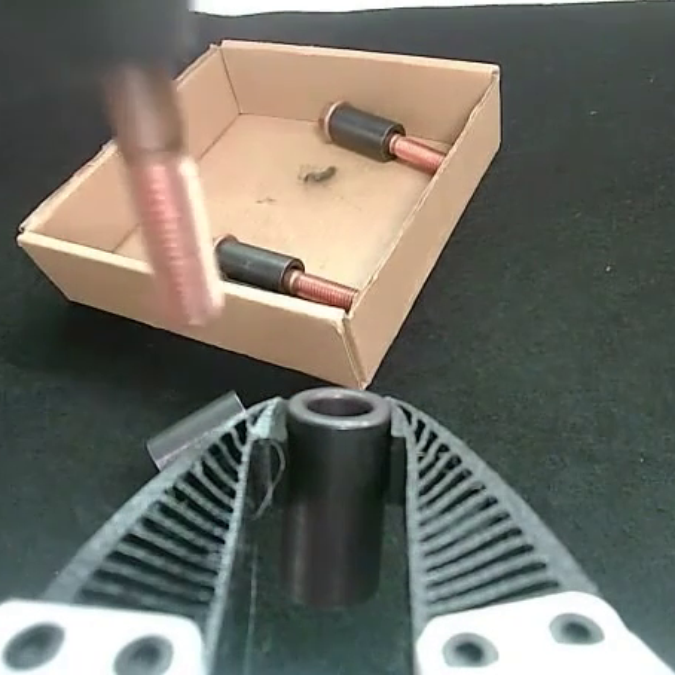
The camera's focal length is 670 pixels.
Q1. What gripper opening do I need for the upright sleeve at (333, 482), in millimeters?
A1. Approximately 18mm.

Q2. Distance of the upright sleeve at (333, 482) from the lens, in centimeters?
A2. Roughly 11.9cm.

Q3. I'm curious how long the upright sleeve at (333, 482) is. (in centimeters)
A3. 4.1cm.

